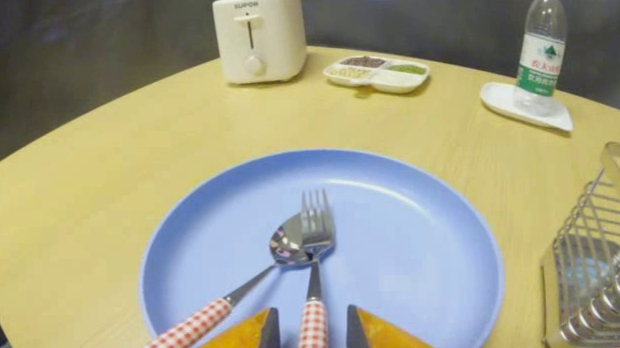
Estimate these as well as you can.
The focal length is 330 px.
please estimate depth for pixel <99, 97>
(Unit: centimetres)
Maybe 71.4 cm.
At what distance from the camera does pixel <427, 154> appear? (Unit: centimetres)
Looks like 30.7 cm.
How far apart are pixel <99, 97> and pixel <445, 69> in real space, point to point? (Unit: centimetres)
Straight line: 82.4 cm.
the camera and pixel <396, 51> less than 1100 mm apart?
Yes.
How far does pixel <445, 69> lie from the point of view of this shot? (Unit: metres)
Approximately 0.559 m.
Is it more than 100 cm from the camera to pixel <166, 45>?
No.
